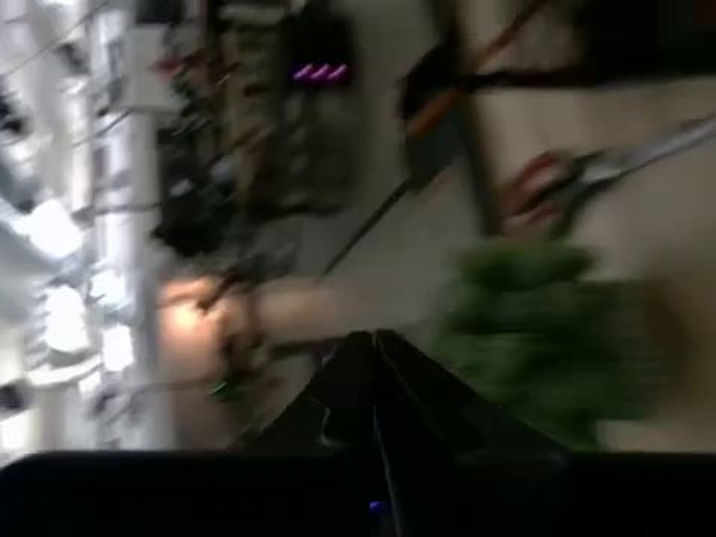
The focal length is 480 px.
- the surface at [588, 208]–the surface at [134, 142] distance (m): 3.77
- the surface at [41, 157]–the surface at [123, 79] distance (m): 0.86
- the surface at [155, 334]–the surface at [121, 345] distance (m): 0.25
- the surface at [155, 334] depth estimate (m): 3.64
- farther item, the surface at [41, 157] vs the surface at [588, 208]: surface at [41, 157]
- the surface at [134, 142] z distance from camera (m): 3.53
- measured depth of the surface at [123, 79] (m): 3.50
